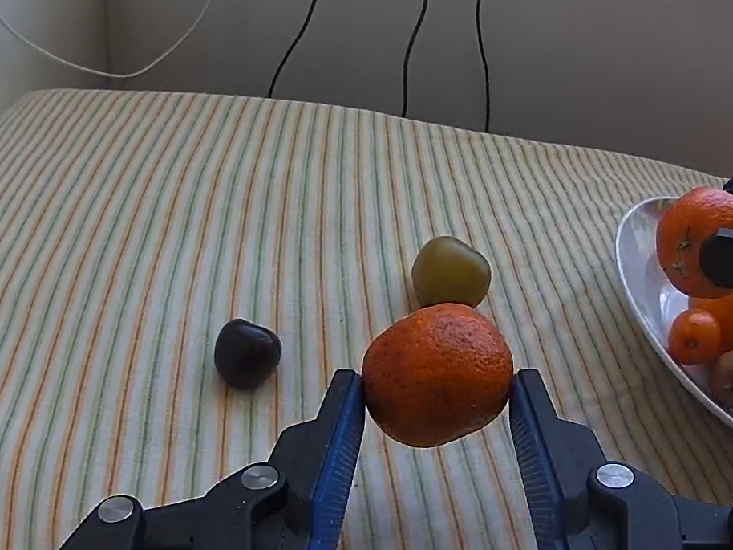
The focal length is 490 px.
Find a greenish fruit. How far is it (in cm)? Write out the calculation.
Position in the image: (448, 270)
Endpoints: (411, 272), (490, 270)
Size in the image = √((490 - 411)² + (272 - 270)²) = 79 px
True size ≈ 3.2 cm
Distance from the camera = focal length × true size / size in the image = 490 × 3.2 / 79 = 19.8 cm
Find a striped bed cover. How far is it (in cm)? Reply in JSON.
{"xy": [21, 368], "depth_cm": 13.1}
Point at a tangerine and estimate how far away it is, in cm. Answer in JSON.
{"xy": [707, 209], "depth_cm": 13.4}
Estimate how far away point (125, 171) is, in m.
0.220
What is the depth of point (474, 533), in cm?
13.8
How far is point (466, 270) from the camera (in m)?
0.196
